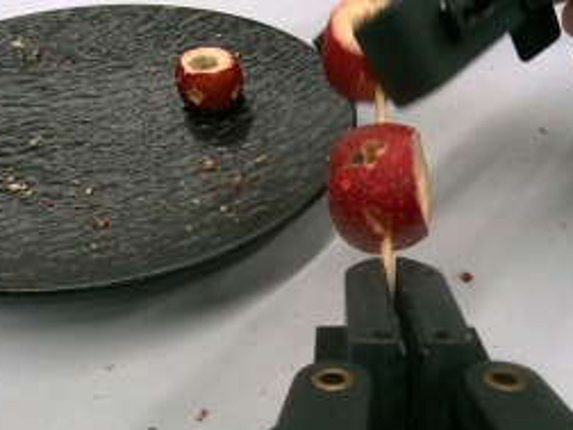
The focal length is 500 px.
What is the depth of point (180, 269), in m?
0.152
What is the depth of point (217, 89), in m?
0.223
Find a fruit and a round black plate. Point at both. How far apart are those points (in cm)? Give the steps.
Fruit: pixel (210, 76), depth ≈ 22.1 cm
Round black plate: pixel (39, 189), depth ≈ 18.9 cm
Gap in the image plane ≈ 8.0 cm
Depth gap = 22.1 − 18.9 = 3.2 cm
Total distance = √(gap in the image plane² + depth gap²) = √(8.0² + 3.2²) = 8.6 cm
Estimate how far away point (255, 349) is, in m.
0.162
